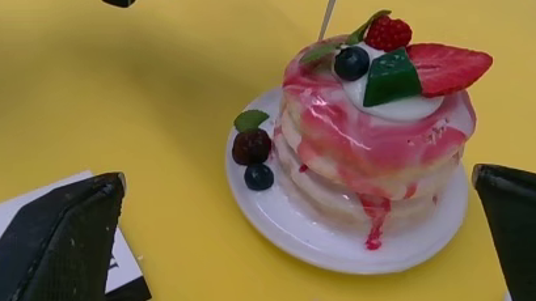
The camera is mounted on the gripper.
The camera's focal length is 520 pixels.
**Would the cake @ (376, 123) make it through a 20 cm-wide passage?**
yes

